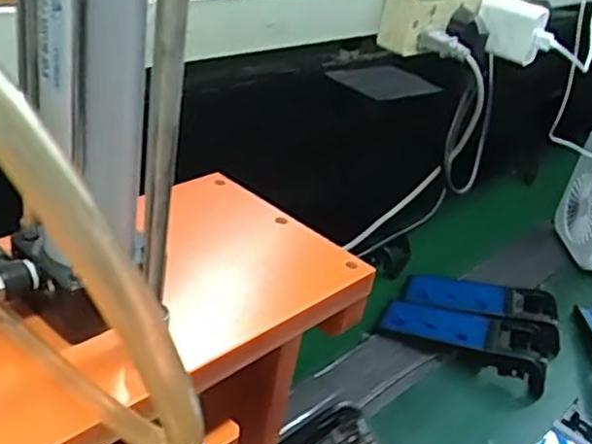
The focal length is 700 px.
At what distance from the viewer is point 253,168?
6.555 ft

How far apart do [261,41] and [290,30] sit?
0.089 ft

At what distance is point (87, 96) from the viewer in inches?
9.07

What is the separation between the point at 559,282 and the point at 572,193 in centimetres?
25.4

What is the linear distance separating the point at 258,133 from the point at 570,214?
3.128 feet

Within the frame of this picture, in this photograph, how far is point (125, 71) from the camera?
23.7cm

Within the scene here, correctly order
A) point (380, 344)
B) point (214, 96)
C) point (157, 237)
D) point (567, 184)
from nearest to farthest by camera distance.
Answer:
point (157, 237), point (380, 344), point (567, 184), point (214, 96)

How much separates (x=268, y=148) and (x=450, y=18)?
1.396 m

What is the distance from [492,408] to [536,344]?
129 millimetres

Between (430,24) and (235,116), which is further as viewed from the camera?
(235,116)

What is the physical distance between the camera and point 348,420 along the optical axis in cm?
32.3

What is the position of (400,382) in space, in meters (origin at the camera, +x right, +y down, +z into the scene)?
(0.124, 0.190, 0.824)

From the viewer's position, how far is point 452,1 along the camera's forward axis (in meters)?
0.623

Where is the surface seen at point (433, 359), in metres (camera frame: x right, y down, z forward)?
(0.174, 0.175, 0.882)

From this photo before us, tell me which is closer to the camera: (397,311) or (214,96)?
(397,311)

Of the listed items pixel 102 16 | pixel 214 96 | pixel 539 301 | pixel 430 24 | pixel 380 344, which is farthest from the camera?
pixel 214 96

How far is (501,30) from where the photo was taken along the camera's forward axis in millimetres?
682

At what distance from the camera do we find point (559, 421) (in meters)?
0.771

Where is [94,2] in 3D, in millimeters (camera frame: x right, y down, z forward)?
(-62, -68, 216)

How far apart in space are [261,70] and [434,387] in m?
1.343

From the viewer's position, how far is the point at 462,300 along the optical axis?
99.0 centimetres

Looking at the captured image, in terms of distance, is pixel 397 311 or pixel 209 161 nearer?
pixel 397 311

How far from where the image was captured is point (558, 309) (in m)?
1.042
